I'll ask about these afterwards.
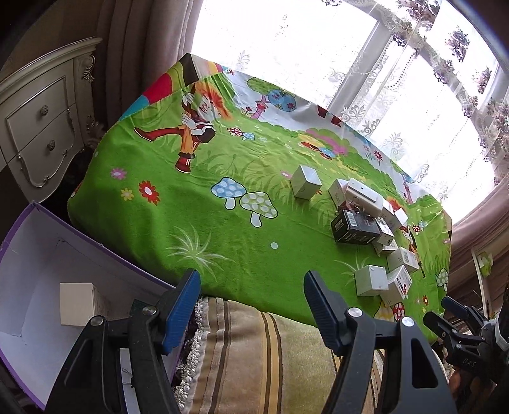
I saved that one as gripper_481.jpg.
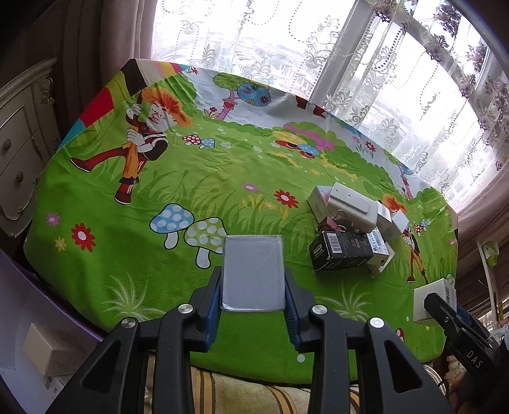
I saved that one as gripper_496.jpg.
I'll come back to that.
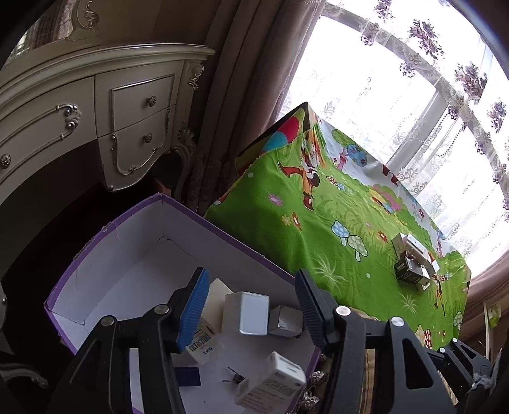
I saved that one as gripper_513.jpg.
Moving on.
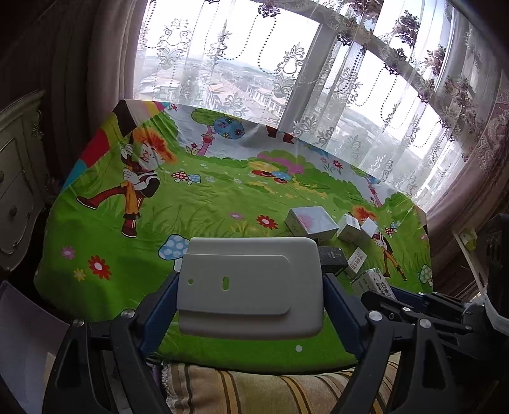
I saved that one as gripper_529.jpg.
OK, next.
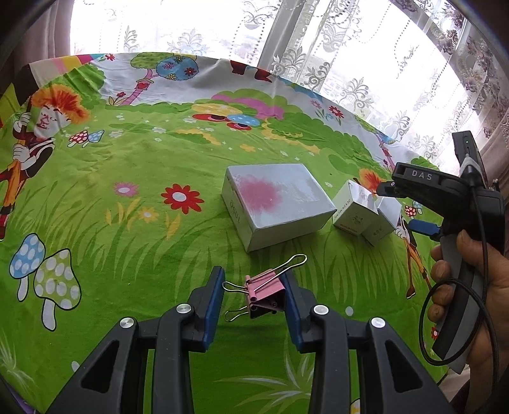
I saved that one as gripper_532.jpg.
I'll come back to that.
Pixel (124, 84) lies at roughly 26 centimeters from the camera.
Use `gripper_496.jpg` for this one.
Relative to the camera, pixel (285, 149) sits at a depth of 40 centimeters.
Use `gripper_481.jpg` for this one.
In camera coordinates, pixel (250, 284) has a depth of 21 centimeters.
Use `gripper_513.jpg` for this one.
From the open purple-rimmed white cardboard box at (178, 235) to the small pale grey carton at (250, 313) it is 19 centimeters.
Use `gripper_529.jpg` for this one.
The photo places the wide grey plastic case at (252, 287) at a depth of 10 centimeters.
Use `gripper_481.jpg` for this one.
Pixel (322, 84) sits 55 centimeters from the camera.
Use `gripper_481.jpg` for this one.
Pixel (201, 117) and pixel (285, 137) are 21 centimeters apart.
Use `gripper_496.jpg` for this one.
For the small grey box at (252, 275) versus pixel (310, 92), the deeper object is pixel (310, 92).
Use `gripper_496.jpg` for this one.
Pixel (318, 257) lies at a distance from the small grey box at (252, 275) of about 16 centimeters.
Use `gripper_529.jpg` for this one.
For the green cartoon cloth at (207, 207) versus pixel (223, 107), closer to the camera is the green cartoon cloth at (207, 207).
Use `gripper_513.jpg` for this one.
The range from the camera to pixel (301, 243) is 29 centimeters.
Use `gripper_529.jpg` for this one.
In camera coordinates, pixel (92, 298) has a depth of 16 centimeters.
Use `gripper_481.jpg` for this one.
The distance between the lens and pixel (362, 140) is 57 centimeters.
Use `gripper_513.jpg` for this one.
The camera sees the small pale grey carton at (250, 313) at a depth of 18 centimeters.
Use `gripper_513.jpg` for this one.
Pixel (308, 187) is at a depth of 41 centimeters.
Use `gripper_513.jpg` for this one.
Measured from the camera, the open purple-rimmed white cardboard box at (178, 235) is 31 centimeters away.
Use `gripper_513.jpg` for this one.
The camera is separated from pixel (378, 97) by 51 centimeters.
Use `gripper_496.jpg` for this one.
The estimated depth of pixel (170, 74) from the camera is 33 centimeters.
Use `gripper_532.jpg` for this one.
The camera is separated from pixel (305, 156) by 28 centimeters.
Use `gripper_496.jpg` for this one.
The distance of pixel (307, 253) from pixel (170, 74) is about 46 centimeters.
